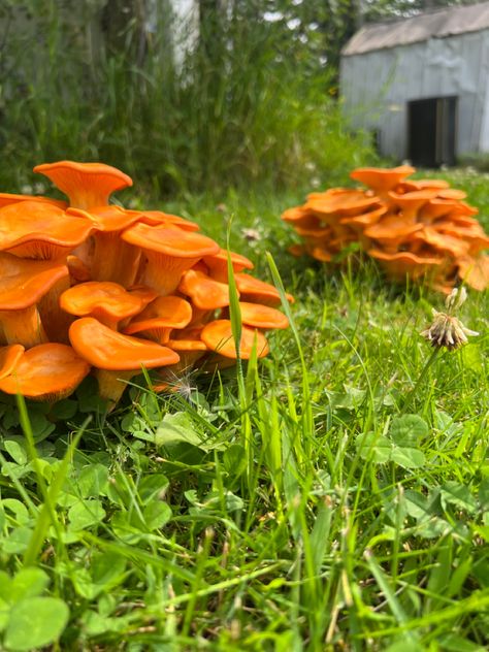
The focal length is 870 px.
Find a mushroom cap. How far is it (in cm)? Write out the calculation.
Position in the image: (116, 348)
Edge pixels: (69, 334), (174, 363)
Span in the image = √((174 - 69)² + (363 - 334)²) = 109 px
Real span ≈ 8.0 cm
Distance = focal length × real span / span in the image = 870 × 8.0 / 109 = 63.9 cm
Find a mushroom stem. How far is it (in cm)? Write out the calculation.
Position in the image: (55, 313)
Edge pixels: (55, 283), (56, 340)
Span in the image = √((56 - 55)² + (340 - 283)²) = 57 px
Real span ≈ 4.8 cm
Distance = focal length × real span / span in the image = 870 × 4.8 / 57 = 73.3 cm
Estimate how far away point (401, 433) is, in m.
0.650
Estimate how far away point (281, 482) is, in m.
0.603
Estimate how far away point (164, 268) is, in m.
0.730
